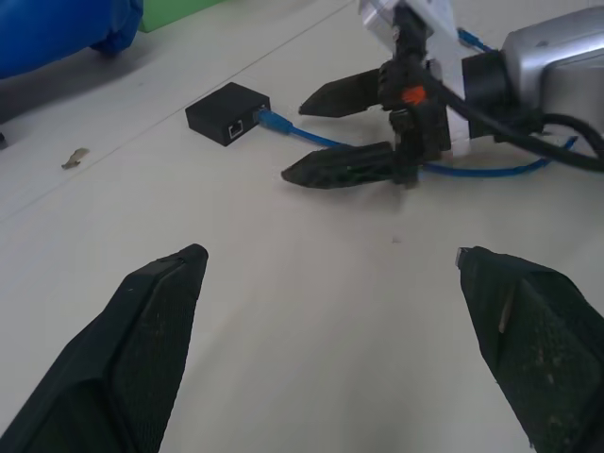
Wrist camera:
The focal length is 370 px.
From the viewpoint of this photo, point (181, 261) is 0.088 m away.
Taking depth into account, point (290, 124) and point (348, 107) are 0.051 m apart.
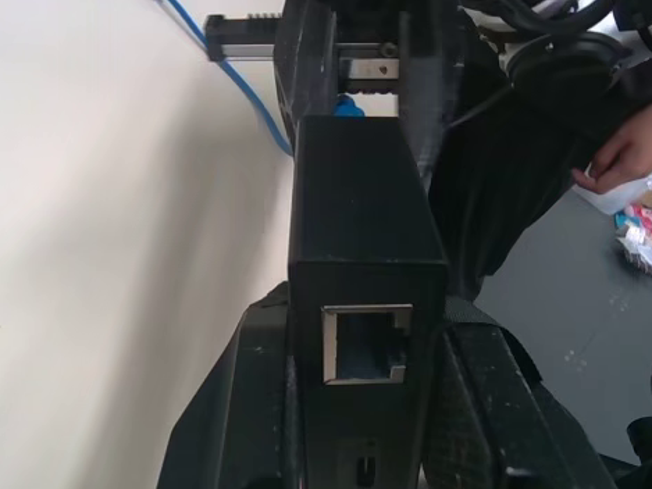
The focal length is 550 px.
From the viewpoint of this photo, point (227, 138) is 0.343 m away.
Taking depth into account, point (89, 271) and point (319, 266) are 0.191 m apart.
